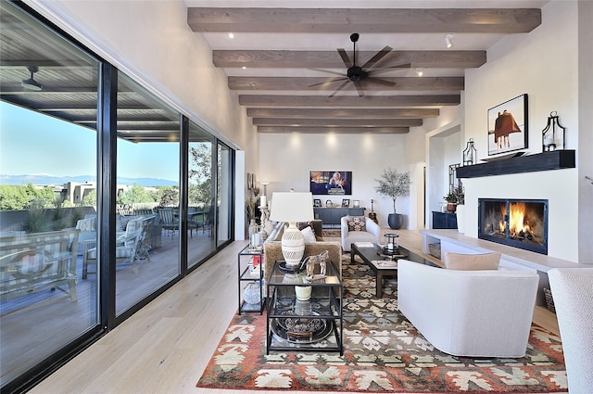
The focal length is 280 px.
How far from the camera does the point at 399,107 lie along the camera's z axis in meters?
6.87

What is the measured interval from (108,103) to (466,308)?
3.46m

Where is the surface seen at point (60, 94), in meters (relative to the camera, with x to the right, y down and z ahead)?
(-1.75, -0.76, 2.06)

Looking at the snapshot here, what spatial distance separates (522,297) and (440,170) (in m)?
7.14

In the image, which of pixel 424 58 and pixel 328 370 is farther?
pixel 424 58

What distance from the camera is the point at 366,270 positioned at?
4559mm

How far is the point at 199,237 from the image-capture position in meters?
4.84

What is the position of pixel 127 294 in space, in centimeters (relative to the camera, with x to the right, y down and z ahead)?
(-178, 103, 292)

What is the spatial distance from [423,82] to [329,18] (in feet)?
9.94

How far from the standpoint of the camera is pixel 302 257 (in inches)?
111

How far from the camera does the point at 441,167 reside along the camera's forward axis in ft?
27.8

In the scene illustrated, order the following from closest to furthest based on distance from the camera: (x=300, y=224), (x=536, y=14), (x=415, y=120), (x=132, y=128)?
(x=132, y=128)
(x=536, y=14)
(x=300, y=224)
(x=415, y=120)

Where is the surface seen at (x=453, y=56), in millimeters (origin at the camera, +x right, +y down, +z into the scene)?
(2657, -2382, 4684)

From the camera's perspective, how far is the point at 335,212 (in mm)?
9766

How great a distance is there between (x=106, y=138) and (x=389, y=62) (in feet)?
14.5

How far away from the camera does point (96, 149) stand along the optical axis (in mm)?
2461

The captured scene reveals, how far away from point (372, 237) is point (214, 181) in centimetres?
343

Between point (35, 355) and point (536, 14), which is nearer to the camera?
point (35, 355)

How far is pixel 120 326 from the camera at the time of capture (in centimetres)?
265

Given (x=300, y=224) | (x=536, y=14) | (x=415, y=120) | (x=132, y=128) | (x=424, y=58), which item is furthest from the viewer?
(x=415, y=120)

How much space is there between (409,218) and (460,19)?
7.21 m

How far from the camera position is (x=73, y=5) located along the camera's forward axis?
1887mm

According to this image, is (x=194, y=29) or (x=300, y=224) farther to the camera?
(x=300, y=224)
